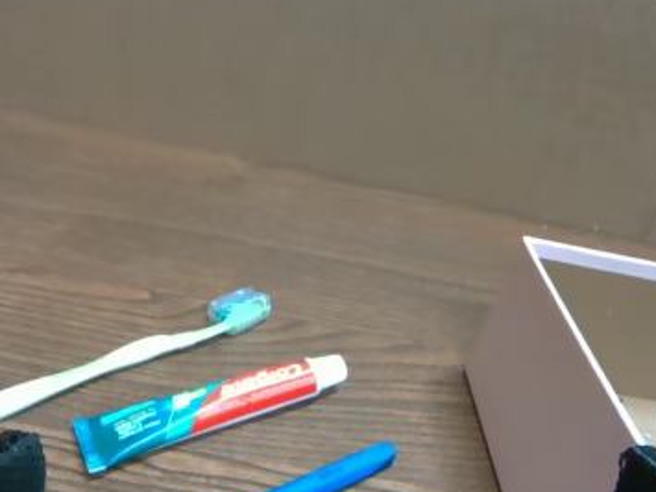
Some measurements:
how much do we translate the arm in the plane perpendicular to the gripper's axis to target the blue handle
Reply in plain English.
Answer: 1.3 cm to the right and 15.0 cm down, then it's aligned.
Along the gripper's pointing direction, would the blue handle lie beyond a 19 cm advance? Yes or no?
Answer: No.
